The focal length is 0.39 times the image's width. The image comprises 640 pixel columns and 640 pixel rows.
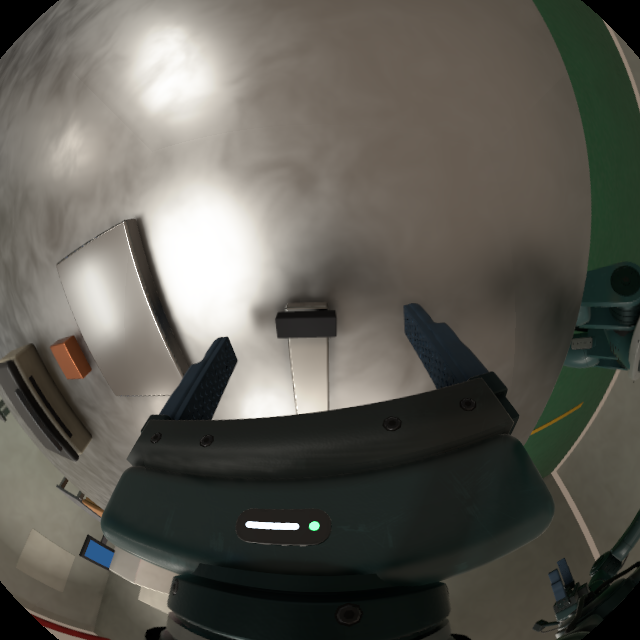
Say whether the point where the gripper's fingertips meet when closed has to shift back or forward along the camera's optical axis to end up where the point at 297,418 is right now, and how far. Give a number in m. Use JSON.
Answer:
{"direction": "back", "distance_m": 0.089}

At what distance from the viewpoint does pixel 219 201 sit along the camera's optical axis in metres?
0.14

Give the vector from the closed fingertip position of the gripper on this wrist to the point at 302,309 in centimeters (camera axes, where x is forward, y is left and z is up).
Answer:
(1.7, 0.9, 1.6)

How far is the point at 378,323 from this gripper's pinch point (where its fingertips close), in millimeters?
58

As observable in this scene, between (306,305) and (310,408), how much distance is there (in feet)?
0.31

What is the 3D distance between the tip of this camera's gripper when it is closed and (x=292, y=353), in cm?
4.0

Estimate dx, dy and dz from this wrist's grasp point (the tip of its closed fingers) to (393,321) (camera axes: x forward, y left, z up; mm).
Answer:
(32, -59, 8)

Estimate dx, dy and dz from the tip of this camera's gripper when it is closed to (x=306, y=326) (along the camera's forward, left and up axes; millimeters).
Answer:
(9, 6, 5)

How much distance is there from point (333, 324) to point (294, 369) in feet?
0.18

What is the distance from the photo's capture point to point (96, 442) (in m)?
0.29

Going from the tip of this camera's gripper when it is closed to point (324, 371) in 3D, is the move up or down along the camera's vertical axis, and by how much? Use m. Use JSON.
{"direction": "down", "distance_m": 0.031}

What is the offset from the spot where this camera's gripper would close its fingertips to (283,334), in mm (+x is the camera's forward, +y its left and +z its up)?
(11, 21, 0)

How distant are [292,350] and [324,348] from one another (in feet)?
0.08

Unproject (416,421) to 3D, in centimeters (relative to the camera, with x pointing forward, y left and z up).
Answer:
(5.4, -2.3, -2.5)

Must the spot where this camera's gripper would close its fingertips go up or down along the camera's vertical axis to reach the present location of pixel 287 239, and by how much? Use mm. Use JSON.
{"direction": "up", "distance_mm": 63}

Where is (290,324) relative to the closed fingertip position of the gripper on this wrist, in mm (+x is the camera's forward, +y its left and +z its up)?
(8, 16, 6)

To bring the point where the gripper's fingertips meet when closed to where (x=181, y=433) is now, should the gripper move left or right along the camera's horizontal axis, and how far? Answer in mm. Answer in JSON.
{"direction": "left", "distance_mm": 40}

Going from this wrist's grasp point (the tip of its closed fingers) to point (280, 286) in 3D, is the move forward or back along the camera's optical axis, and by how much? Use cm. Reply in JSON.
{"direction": "forward", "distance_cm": 2.0}

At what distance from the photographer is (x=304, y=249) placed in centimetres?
16.1

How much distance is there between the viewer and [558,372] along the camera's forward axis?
220 millimetres
